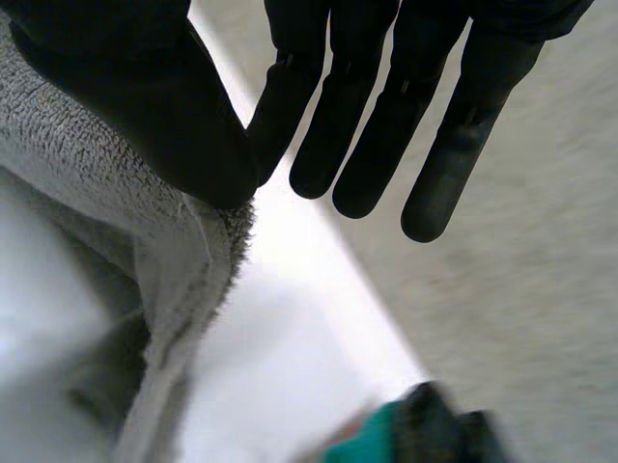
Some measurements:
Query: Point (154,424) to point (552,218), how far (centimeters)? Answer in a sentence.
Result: The straight-line distance between point (154,424) and point (552,218) is 50.7 centimeters.
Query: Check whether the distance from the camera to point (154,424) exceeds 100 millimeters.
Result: Yes
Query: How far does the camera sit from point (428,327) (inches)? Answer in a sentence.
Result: From where the picture was taken, point (428,327) is about 24.5 inches away.
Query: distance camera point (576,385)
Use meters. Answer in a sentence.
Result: Relative to the camera, point (576,385) sits at a depth of 0.509 meters.
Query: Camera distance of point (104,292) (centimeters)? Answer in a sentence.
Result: Point (104,292) is at a depth of 29.6 centimeters.
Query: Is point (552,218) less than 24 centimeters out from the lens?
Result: No
